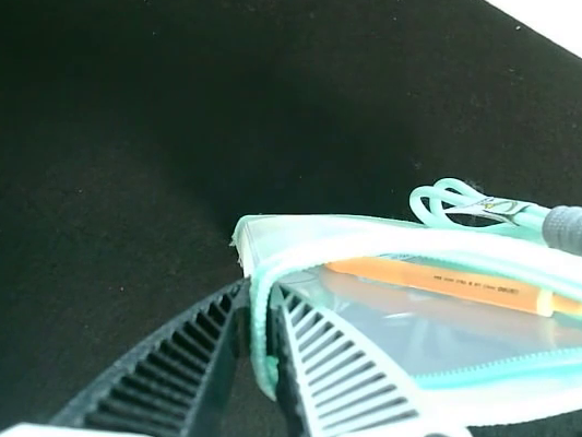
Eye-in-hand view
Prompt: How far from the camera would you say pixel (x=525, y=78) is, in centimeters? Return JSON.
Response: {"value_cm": 28.2}

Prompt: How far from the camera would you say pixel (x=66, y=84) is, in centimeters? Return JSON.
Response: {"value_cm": 26.7}

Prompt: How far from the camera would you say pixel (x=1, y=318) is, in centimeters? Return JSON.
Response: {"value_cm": 25.5}

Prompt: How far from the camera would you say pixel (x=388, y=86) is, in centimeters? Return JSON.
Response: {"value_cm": 27.7}

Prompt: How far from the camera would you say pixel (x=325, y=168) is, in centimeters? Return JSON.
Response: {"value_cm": 27.1}

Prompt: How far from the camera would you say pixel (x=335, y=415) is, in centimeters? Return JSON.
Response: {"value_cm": 8.7}

